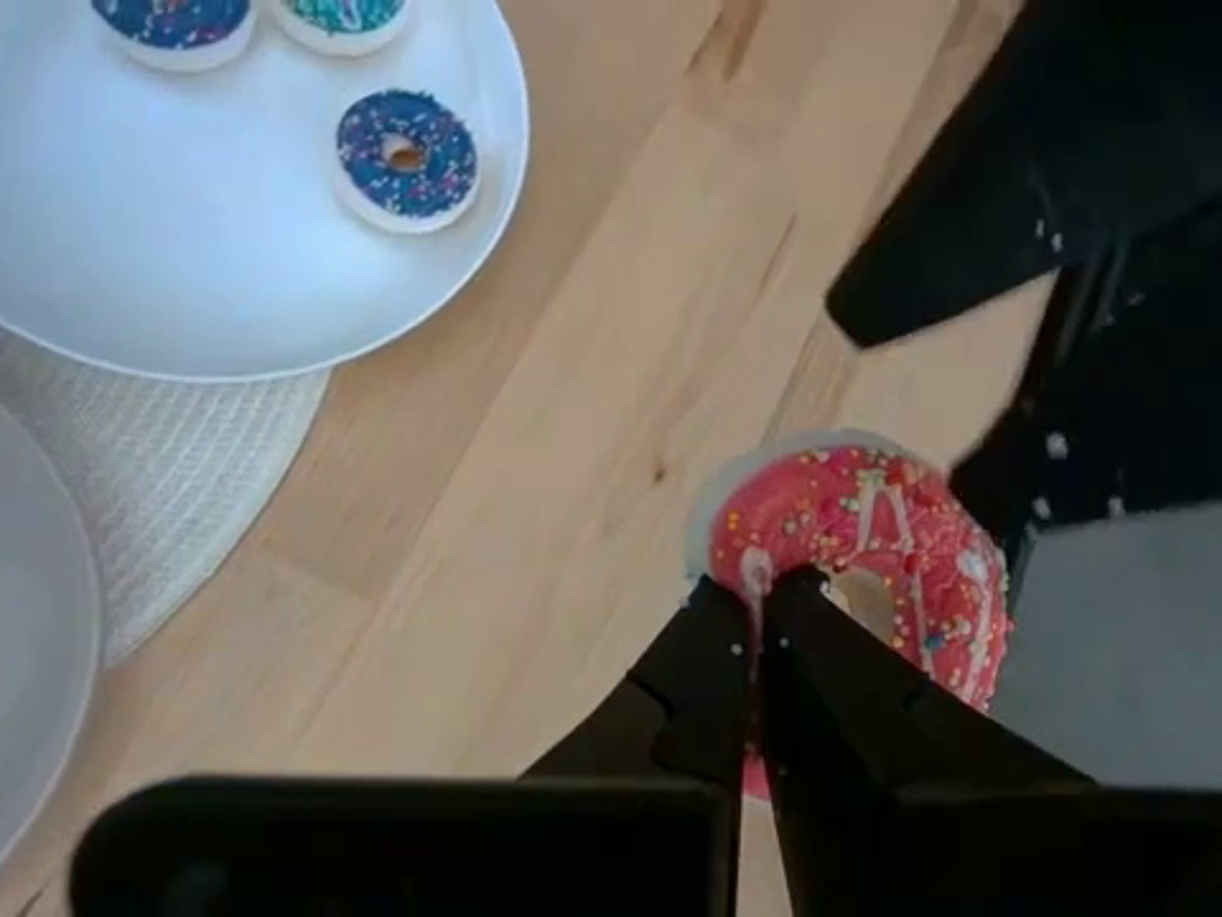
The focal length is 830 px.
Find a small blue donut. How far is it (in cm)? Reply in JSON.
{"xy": [418, 192], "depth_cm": 27.3}
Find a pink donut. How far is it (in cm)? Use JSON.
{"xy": [831, 500], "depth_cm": 10.2}
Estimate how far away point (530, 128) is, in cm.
31.3
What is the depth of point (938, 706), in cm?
6.9
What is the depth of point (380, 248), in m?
0.28
